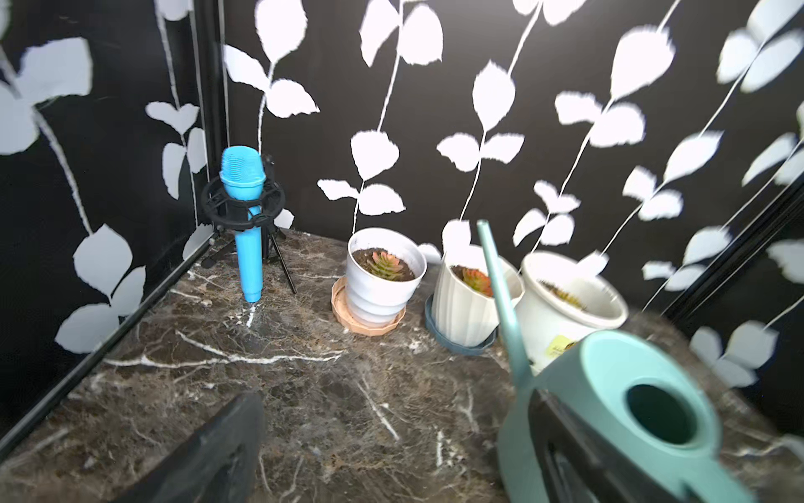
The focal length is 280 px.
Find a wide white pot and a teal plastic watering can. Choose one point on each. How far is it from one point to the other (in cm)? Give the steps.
Wide white pot: pixel (378, 297), depth ≈ 41.7 cm
Teal plastic watering can: pixel (612, 378), depth ≈ 21.0 cm
Gap across the image ≈ 18.8 cm
Depth gap = 41.7 - 21.0 = 20.7 cm
Distance = sqrt(gap across the image^2 + depth gap^2) = sqrt(18.8^2 + 20.7^2) = 28.0 cm
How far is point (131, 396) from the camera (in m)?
0.314
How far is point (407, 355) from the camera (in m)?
0.452
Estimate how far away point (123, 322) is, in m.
0.395
